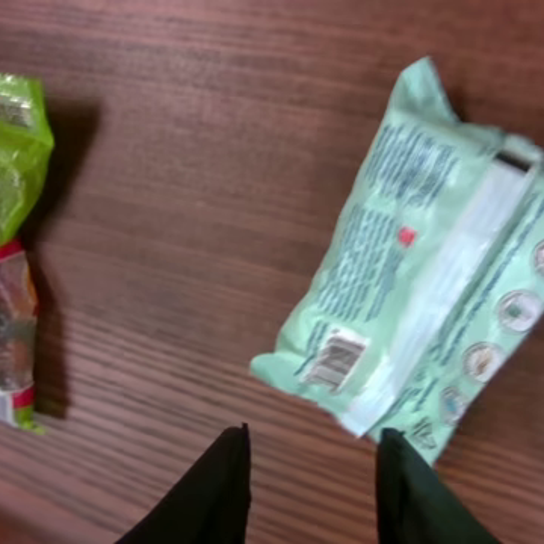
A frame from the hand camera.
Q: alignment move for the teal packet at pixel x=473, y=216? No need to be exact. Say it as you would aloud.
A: right forty-six millimetres and up twenty-seven millimetres
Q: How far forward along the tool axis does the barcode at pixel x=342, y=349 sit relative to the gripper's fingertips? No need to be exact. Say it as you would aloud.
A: sixty-eight millimetres
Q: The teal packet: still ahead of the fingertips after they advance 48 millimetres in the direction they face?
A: yes
